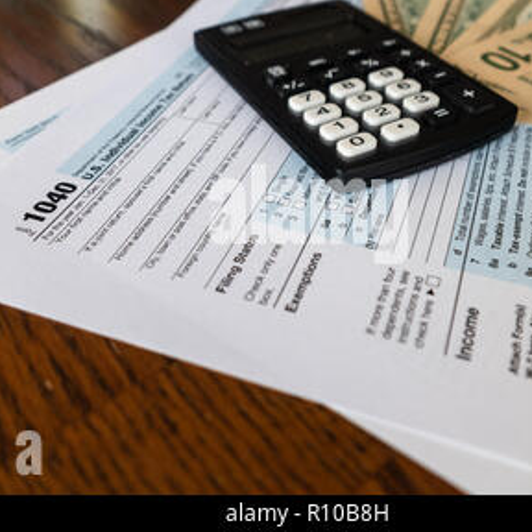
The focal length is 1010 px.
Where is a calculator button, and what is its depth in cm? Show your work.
Location: (470, 96)
Opposite edges: (444, 89), (492, 104)
Apparent span = sqrt((492 - 444)**2 + (104 - 89)**2) = 50 px
Real span ~ 1.7 cm
Depth = focal length * real span / apparent span = 1010 * 1.7 / 50 = 34.3 cm
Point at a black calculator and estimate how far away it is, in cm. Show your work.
Location: (351, 89)
Opposite edges: (196, 37), (495, 137)
Apparent span = sqrt((495 - 196)**2 + (137 - 37)**2) = 315 px
Real span ~ 10.6 cm
Depth = focal length * real span / apparent span = 1010 * 10.6 / 315 = 34.0 cm
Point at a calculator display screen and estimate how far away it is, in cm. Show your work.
Location: (302, 41)
Opposite edges: (242, 56), (364, 28)
Apparent span = sqrt((364 - 242)**2 + (56 - 28)**2) = 125 px
Real span ~ 4.6 cm
Depth = focal length * real span / apparent span = 1010 * 4.6 / 125 = 37.2 cm
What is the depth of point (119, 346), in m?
0.271
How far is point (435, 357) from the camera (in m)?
0.268
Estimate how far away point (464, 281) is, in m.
0.286
